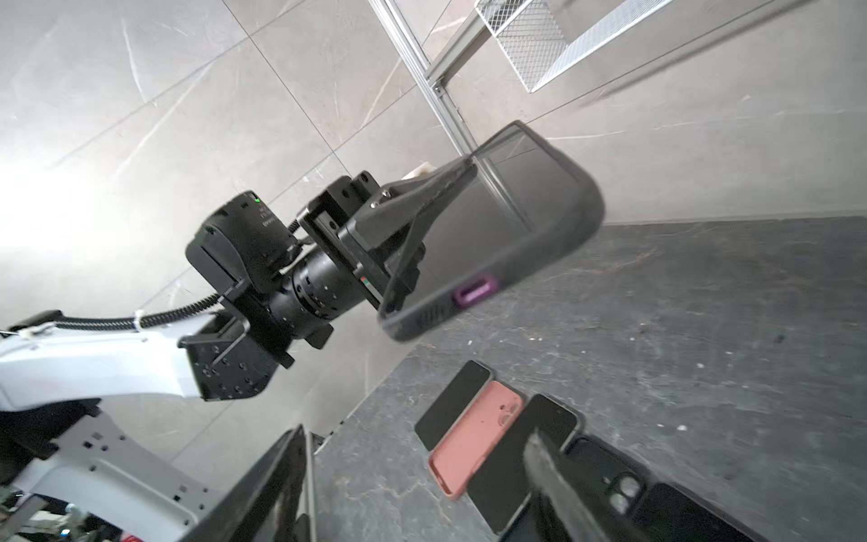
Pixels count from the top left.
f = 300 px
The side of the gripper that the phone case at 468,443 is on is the right.
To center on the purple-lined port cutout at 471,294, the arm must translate right.
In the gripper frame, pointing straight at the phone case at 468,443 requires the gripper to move down.
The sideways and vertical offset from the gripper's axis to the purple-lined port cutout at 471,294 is 16 millimeters right and 47 millimeters up.
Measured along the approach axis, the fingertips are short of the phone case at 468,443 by 209 millimeters.
